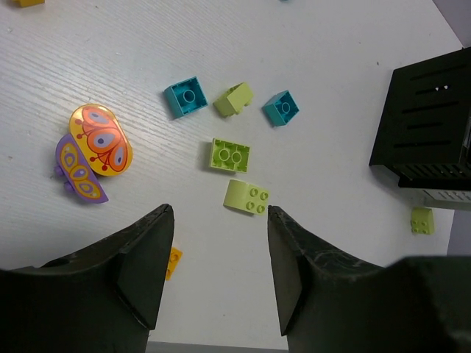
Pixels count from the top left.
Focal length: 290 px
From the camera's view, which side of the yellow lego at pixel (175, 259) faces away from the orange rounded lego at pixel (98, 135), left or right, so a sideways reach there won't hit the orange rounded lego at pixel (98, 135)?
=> right
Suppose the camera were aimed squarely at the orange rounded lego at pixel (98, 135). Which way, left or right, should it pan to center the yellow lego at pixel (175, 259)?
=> right
